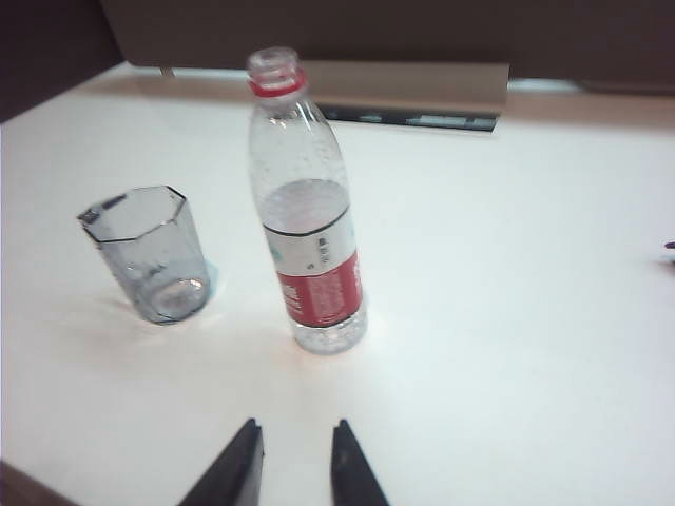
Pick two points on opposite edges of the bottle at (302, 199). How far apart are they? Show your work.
Real size: about 5.8 cm
Endpoints: (257, 209), (347, 191)
Apparent size = sqrt((347 - 257)^2 + (209 - 191)^2) = 92 px
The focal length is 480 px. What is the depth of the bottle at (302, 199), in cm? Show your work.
Depth = focal length * real size / apparent size = 480 * 5.8 / 92 = 30.3 cm
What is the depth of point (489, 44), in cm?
67.3
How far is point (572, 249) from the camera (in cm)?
43.7
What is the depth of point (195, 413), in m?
0.355
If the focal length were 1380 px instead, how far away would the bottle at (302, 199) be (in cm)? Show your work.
Depth = focal length * real size / apparent size = 1380 * 5.8 / 92 = 87.0 cm
